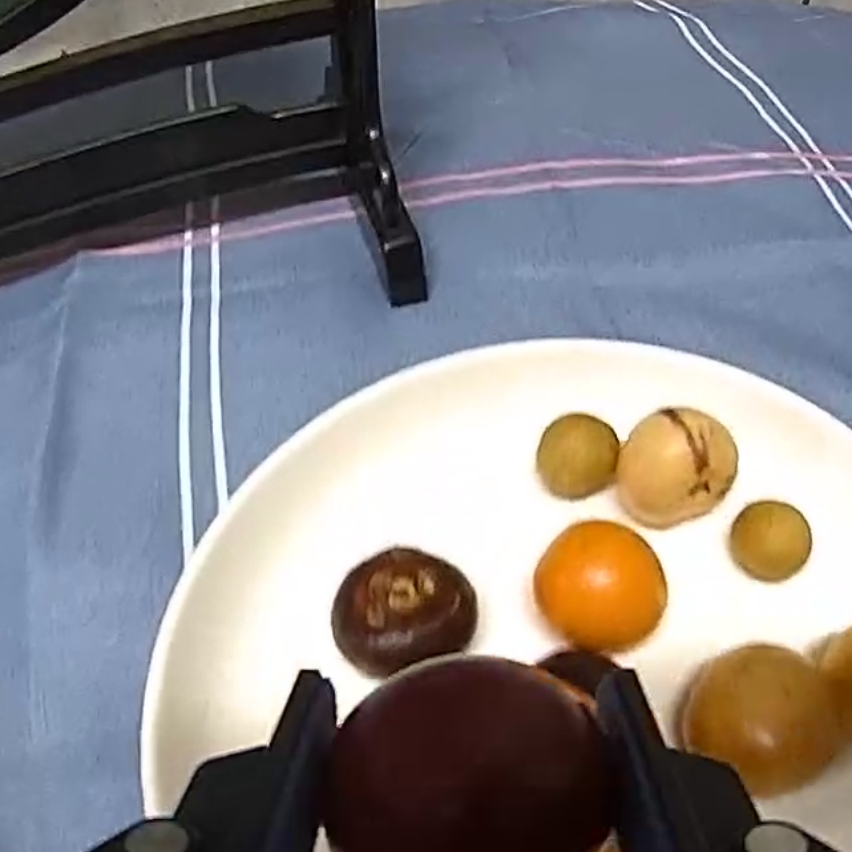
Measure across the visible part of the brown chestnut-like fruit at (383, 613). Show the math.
True size: about 4.2 cm
Edges: (331, 632), (471, 584)
Apparent size = sqrt((471 - 331)^2 + (632 - 584)^2) = 148 px
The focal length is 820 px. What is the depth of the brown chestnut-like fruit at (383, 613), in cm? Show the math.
Depth = focal length * true size / apparent size = 820 * 4.2 / 148 = 23.3 cm
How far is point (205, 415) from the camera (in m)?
0.301
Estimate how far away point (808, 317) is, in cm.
31.5
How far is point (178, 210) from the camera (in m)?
0.372
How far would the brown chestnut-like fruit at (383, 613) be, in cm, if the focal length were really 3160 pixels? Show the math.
Depth = focal length * true size / apparent size = 3160 * 4.2 / 148 = 89.7 cm
